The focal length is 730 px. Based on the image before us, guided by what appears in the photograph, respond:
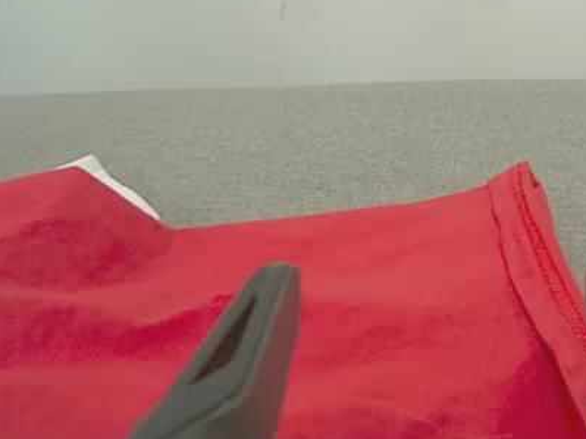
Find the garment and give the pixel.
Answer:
(141, 369)

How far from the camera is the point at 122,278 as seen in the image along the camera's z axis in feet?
0.88

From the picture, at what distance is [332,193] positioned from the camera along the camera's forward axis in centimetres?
34.1

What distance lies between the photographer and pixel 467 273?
24.7 centimetres

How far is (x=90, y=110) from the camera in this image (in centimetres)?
47.4

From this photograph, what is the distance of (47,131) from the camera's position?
0.45m

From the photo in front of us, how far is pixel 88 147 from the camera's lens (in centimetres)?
42.3

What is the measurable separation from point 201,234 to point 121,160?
0.11 metres

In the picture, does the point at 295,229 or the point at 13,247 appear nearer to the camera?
the point at 13,247

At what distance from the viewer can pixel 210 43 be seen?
2.263 ft

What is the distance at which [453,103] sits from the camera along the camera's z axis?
42.4 centimetres

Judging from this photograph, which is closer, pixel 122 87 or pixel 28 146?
pixel 28 146

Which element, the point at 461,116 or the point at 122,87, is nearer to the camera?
the point at 461,116

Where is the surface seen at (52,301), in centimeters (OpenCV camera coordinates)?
(-6.9, 2.5, 23.3)

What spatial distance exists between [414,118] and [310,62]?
0.942ft

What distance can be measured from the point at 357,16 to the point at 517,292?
18.27 inches

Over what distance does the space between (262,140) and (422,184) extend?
103 mm

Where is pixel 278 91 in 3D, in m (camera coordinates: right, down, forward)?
(-0.008, -0.080, 0.472)
